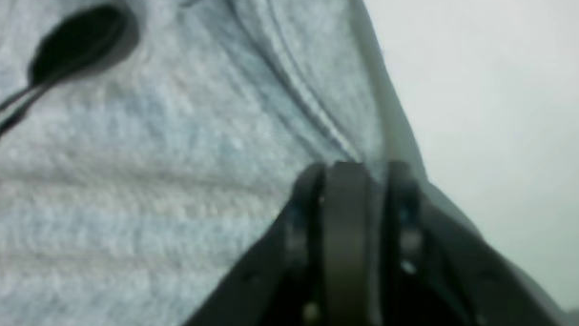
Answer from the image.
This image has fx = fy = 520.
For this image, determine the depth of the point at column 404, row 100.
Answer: 11.6 centimeters
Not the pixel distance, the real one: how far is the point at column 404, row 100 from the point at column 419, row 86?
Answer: 0.4 centimeters
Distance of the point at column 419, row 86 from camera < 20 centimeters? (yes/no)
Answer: yes
